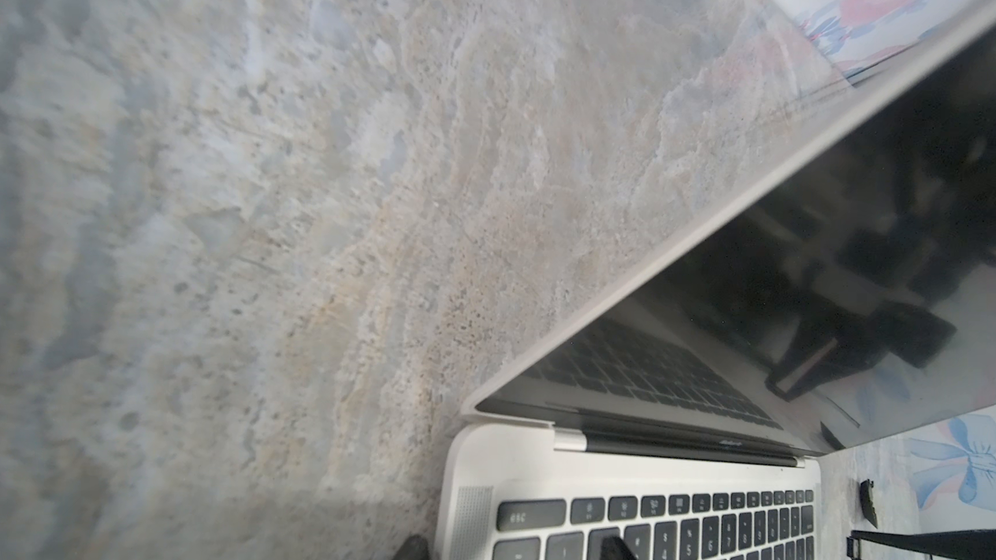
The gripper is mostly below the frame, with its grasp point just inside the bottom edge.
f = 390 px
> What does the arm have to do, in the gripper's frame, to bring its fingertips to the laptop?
5.9 cm to the right / 7.7 cm up / 0.3 cm back
